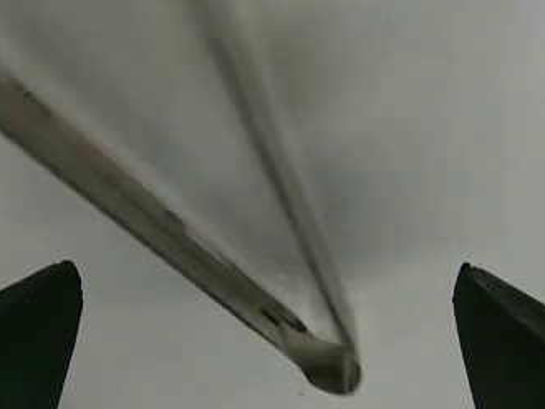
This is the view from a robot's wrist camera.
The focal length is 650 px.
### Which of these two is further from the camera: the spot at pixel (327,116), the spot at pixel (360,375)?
the spot at pixel (360,375)

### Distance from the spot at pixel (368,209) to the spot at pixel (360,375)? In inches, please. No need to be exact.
approximately 3 inches

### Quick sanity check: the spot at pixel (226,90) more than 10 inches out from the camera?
no

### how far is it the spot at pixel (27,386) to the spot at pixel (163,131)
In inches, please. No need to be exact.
approximately 4 inches

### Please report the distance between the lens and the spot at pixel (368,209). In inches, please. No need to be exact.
approximately 8 inches

